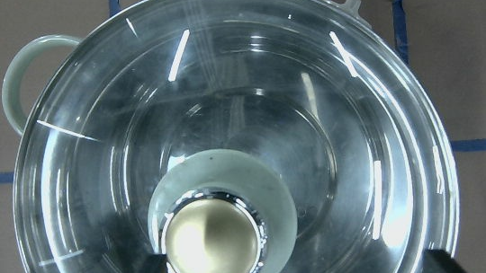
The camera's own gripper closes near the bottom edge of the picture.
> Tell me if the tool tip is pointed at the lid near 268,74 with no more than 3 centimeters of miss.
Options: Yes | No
No
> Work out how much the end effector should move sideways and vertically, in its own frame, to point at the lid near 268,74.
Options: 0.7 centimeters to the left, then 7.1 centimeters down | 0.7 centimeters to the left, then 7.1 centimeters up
0.7 centimeters to the left, then 7.1 centimeters up
